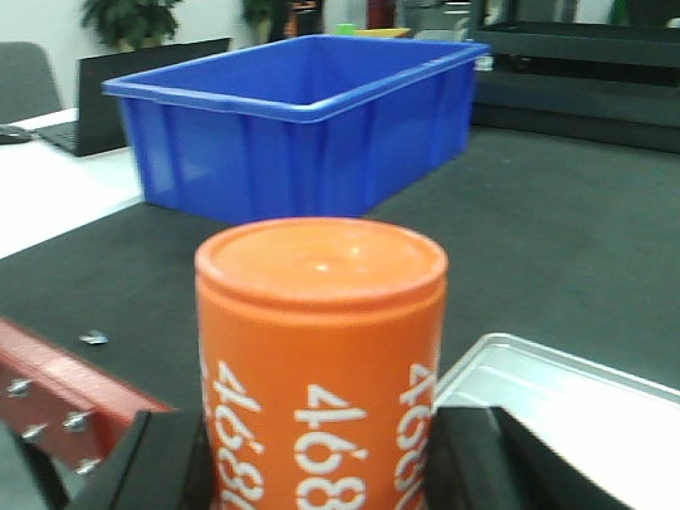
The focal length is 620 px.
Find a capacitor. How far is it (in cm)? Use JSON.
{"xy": [322, 364], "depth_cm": 9.1}
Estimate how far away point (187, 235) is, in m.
0.81
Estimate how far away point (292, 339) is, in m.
0.09
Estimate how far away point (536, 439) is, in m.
0.10
